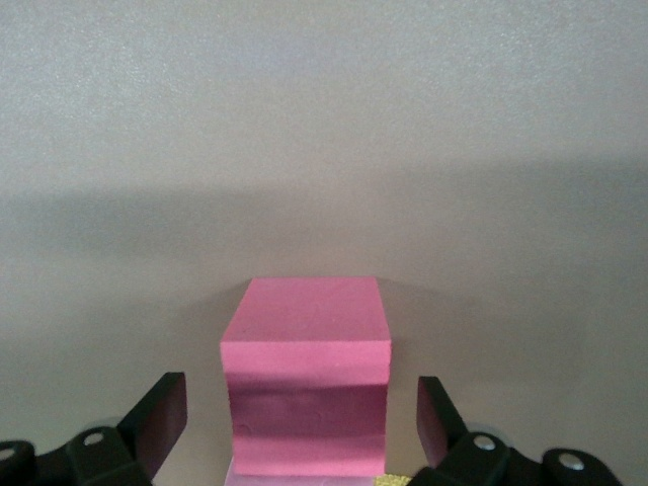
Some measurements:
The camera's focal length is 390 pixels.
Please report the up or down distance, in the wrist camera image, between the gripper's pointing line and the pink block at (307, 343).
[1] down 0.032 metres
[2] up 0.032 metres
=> [2]
